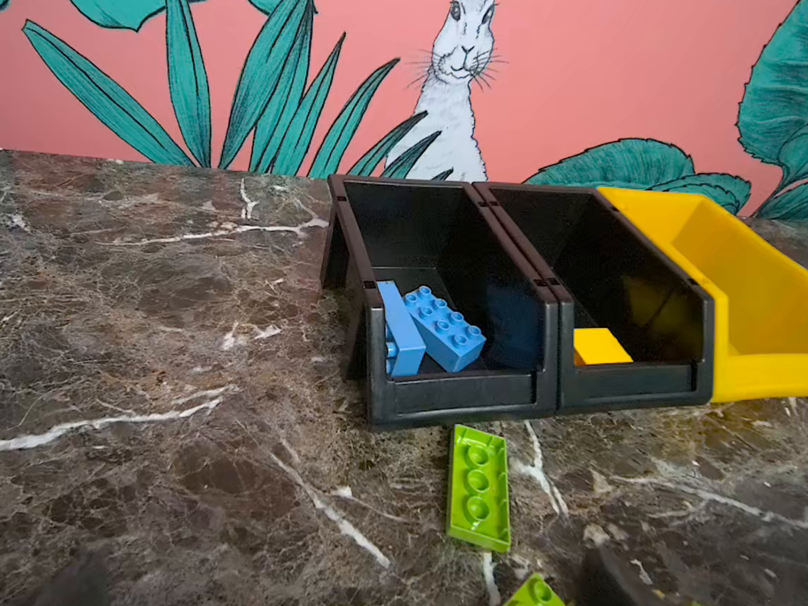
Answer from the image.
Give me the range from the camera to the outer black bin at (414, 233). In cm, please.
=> ~40.4 cm
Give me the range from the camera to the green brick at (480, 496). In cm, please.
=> ~27.0 cm
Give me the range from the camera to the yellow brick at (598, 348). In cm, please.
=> ~33.5 cm
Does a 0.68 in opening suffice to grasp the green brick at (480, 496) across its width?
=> no
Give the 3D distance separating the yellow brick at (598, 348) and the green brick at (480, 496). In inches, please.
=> ~5.6 in
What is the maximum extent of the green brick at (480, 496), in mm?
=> ~65 mm
